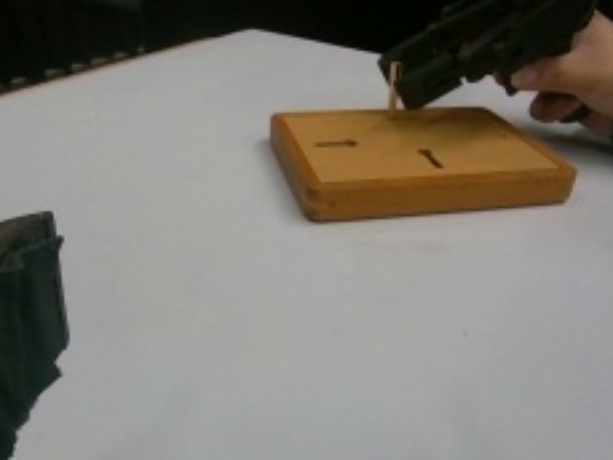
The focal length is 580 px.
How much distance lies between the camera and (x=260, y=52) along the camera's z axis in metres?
0.638

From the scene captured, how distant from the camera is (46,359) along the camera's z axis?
8.4 centimetres

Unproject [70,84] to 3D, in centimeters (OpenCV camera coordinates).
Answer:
(-21.1, -13.1, 51.2)

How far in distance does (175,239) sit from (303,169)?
3.32 inches

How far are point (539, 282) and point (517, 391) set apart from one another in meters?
0.081

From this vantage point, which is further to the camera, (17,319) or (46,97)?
(46,97)

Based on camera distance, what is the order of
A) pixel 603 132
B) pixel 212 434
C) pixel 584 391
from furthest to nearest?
pixel 603 132, pixel 584 391, pixel 212 434

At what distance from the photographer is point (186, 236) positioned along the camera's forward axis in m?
0.309

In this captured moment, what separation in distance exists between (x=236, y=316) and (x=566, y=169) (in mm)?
226

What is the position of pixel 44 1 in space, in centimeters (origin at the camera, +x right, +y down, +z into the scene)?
(-103.1, -89.9, 222.9)

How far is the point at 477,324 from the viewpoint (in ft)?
0.856

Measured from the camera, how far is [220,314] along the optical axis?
0.844 feet

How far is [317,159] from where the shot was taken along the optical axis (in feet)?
1.149

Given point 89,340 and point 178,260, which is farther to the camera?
point 178,260

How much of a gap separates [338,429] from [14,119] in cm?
36.3

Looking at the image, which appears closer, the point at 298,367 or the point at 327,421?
the point at 327,421

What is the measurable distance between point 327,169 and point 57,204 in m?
0.157

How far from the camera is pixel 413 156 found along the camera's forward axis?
0.360 m

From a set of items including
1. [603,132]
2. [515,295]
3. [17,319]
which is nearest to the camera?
[17,319]

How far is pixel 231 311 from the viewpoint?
0.850 ft

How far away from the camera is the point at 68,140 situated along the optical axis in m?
0.406

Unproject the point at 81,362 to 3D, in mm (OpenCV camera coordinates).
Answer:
(-89, 52, 227)

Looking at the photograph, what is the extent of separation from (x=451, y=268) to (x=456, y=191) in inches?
2.49
